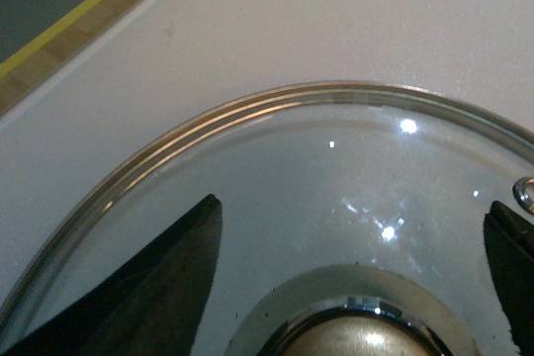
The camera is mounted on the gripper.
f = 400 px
- the brass knob at pixel (346, 342) from gripper fingertips (cm): 4
